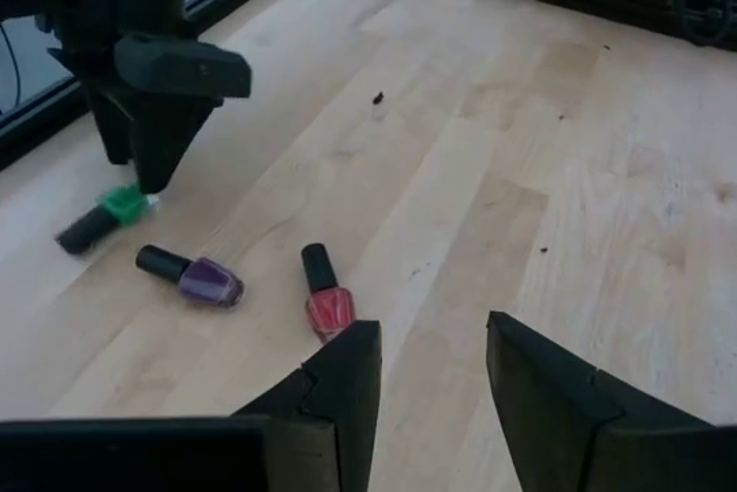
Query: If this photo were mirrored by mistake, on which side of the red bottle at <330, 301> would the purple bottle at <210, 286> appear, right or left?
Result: right
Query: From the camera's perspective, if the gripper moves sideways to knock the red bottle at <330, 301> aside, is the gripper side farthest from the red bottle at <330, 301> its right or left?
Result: right
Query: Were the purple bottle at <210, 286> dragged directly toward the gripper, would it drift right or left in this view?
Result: right
